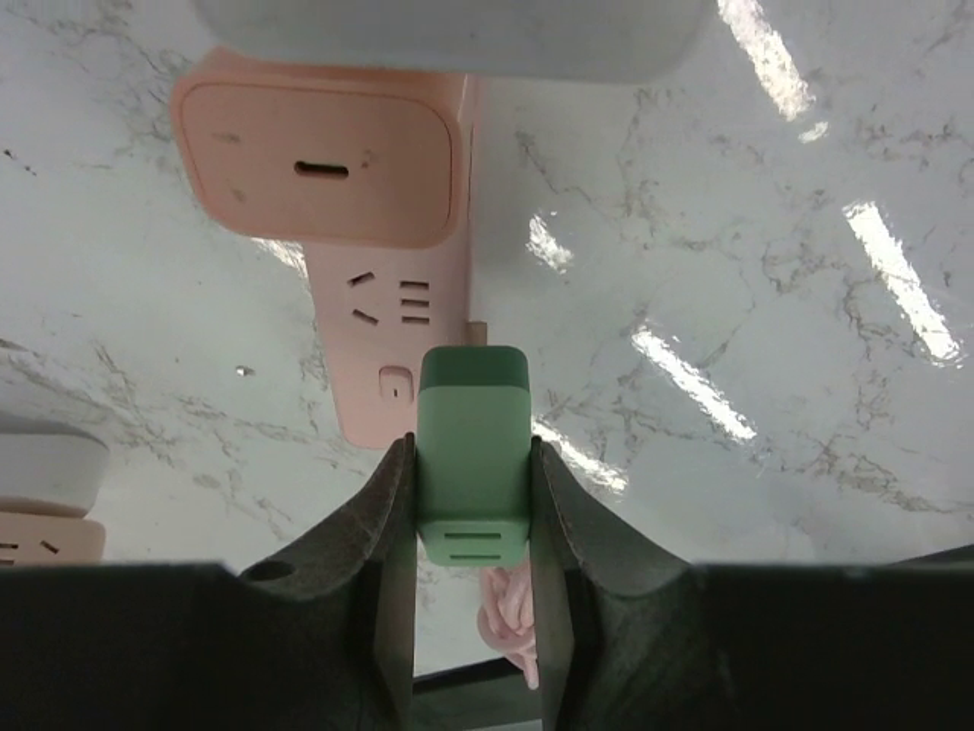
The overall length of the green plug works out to 0.05 m.
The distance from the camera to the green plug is 0.14 m.
